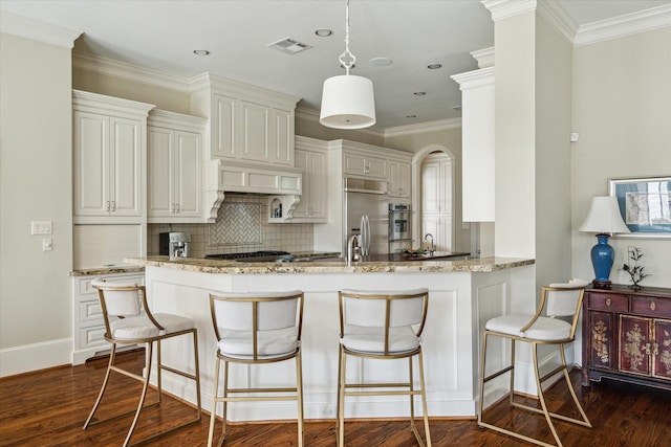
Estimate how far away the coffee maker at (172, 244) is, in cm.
504.7
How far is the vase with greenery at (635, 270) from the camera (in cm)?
386.1
